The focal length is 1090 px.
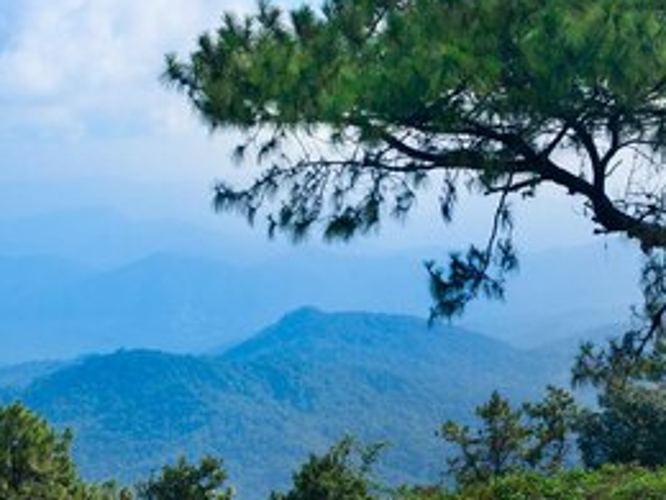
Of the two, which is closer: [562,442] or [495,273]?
[495,273]

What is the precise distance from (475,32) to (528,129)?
140cm

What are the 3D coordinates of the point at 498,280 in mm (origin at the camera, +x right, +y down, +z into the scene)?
(2019, 382, 13713)

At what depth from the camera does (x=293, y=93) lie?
1212 centimetres

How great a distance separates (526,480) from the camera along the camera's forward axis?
19.7 metres

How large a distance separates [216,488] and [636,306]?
85.2 ft

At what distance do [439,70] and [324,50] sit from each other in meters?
1.68

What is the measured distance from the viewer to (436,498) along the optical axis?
65.5ft

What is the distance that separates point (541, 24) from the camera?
11658 millimetres

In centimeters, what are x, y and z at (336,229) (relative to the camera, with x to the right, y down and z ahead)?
(3, -25, 1351)

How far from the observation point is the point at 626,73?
11646 mm

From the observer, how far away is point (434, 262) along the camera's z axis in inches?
566

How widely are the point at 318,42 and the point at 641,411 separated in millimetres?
36224

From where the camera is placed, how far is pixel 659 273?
14221mm

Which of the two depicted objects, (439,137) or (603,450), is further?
(603,450)

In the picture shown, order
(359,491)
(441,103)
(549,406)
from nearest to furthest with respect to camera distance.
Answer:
(441,103) → (359,491) → (549,406)

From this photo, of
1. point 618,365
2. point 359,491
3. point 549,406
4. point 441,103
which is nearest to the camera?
point 441,103

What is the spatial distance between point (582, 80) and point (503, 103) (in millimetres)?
965

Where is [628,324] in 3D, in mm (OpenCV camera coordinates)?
(4019, 1021, 15362)

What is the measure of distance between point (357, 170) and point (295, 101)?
159 centimetres

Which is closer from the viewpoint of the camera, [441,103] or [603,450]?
[441,103]

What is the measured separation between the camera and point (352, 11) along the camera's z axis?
13.1 meters

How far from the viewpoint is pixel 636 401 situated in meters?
45.5
